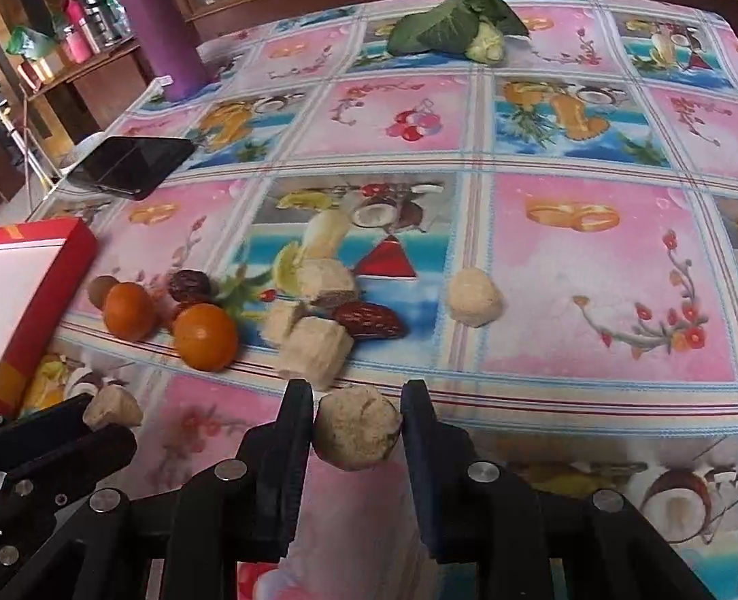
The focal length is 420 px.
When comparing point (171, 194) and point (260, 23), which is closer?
point (171, 194)

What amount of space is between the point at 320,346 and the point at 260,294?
67 mm

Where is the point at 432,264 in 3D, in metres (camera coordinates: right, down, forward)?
(0.031, -0.017, 0.200)

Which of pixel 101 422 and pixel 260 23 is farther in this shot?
pixel 260 23

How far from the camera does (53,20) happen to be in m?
1.22

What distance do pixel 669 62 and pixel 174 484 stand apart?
0.52 metres

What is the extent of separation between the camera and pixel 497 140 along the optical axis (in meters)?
0.25

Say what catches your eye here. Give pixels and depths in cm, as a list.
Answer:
- small brown round fruit (104,291): 21.3 cm
- rounded beige crumbly ball (356,435): 10.8 cm

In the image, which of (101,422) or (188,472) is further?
(188,472)

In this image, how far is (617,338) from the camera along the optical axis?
156 millimetres

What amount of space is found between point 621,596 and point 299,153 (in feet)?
0.98

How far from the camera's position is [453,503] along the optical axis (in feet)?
0.24

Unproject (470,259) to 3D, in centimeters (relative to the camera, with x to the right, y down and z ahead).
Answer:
(4.9, -1.9, 19.7)

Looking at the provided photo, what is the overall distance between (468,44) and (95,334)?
37.3 centimetres

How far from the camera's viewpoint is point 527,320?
6.73 inches

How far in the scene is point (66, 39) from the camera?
116.2 cm

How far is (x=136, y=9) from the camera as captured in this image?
0.34 m

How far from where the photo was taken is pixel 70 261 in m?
0.24
